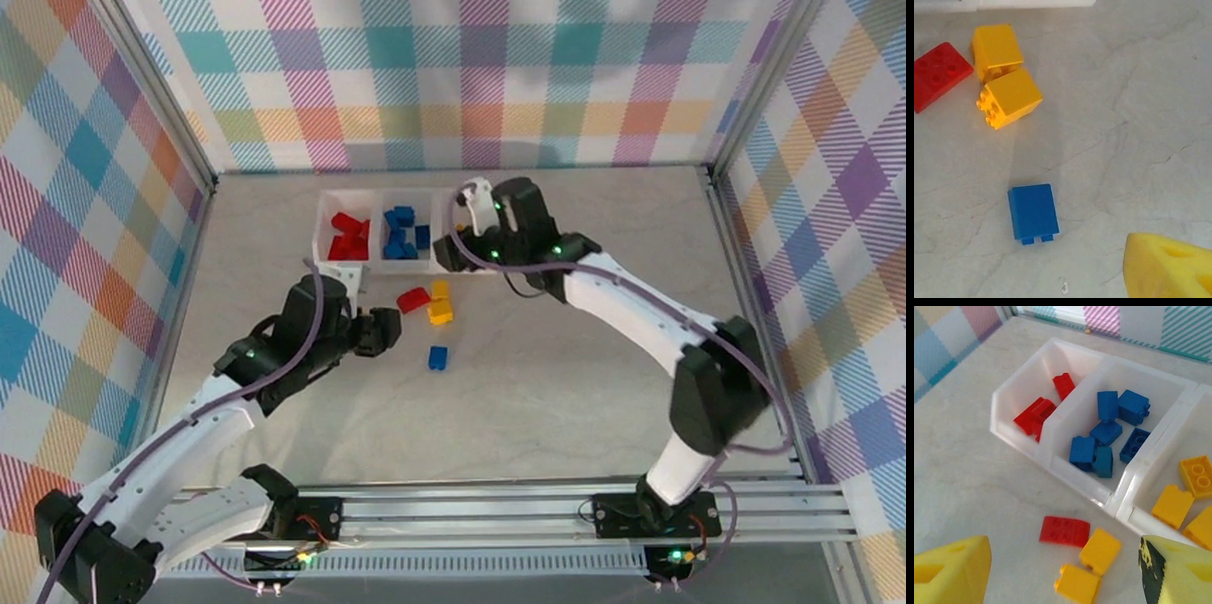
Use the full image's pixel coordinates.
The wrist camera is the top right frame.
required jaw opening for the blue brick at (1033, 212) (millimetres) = 35
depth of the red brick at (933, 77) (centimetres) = 29.7
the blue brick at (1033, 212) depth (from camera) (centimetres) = 28.6
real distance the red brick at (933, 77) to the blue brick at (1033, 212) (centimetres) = 13.0
